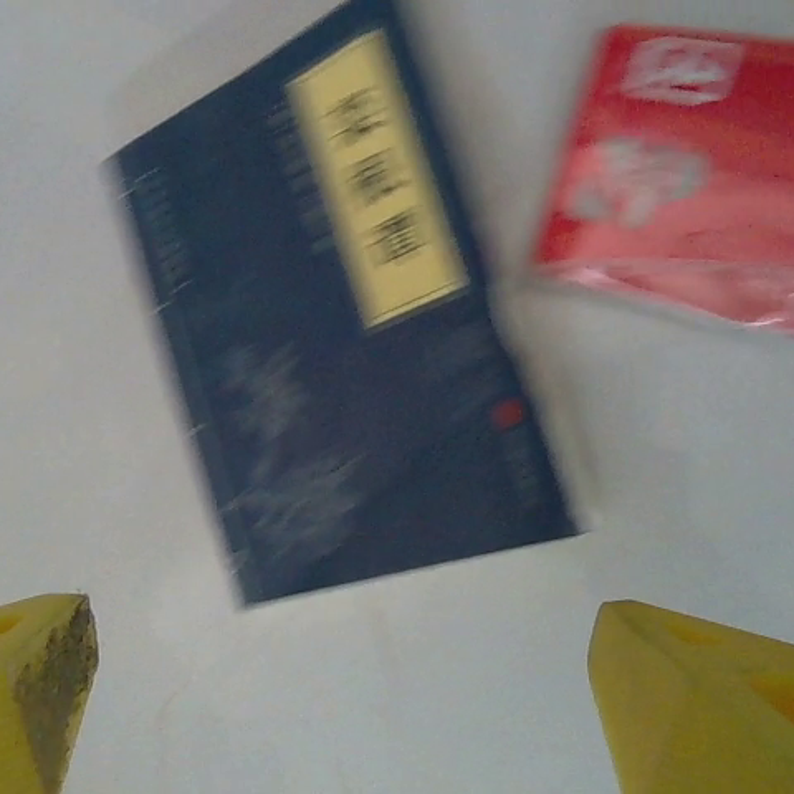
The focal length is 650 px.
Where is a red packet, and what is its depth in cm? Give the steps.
Location: (720, 182)
Opposite edges: (698, 307), (724, 34)
Size in the image = sqrt((724 - 698)^2 + (307 - 34)^2) = 274 px
Physical size: about 7.9 cm
Depth = focal length * physical size / size in the image = 650 * 7.9 / 274 = 18.7 cm
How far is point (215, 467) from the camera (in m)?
0.24
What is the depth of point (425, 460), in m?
0.20
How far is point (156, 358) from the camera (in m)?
0.26
